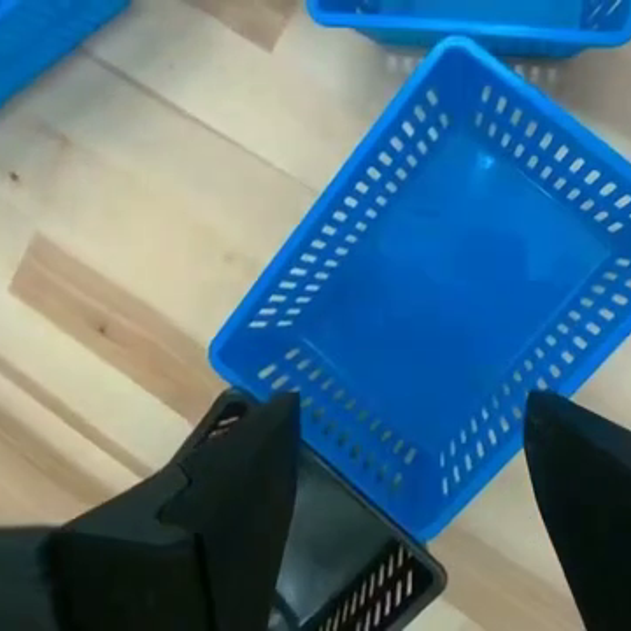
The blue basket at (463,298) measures 15.3cm across.
